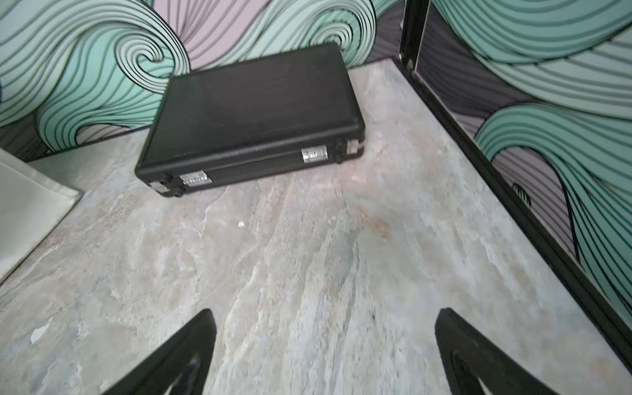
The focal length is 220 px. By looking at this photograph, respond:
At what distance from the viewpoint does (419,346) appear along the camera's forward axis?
210mm

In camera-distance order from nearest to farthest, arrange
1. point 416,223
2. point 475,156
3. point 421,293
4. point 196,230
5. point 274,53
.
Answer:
point 421,293, point 416,223, point 196,230, point 475,156, point 274,53

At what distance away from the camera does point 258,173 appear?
30.8 centimetres

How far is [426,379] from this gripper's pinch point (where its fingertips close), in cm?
17.2

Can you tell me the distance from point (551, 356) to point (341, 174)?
10.56 inches

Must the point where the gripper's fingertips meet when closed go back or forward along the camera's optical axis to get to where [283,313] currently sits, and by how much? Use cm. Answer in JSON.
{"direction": "forward", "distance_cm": 14.2}

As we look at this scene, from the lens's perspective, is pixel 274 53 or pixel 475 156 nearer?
pixel 475 156

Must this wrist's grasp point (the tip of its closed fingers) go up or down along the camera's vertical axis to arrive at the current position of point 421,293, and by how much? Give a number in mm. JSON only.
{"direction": "down", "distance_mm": 45}

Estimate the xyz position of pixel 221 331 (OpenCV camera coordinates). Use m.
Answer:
(-0.105, 0.134, 0.234)

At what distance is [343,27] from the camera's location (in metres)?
0.416

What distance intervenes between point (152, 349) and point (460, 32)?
552 millimetres

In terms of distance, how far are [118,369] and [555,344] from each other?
0.423 meters

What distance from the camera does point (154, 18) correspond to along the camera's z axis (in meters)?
0.346

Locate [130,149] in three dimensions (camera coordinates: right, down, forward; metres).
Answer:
(-0.344, -0.078, 0.399)

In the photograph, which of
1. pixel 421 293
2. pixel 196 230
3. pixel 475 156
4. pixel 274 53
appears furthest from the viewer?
pixel 274 53

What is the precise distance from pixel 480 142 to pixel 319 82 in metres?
0.263

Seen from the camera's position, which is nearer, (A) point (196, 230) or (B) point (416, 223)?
(B) point (416, 223)

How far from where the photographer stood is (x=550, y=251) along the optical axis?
253 mm

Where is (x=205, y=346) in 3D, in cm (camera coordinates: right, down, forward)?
(-4.8, 5.8, 9.1)

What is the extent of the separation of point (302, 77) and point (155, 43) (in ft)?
0.853

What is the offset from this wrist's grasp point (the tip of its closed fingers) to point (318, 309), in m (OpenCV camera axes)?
(-0.004, 0.062, 0.141)

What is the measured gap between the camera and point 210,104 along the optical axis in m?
0.329

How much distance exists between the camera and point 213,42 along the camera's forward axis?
0.387 meters

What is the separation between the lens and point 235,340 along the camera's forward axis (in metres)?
0.229

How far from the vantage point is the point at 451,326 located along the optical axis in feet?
0.278

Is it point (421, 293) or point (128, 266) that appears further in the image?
point (128, 266)

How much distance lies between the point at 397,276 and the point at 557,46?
0.905ft
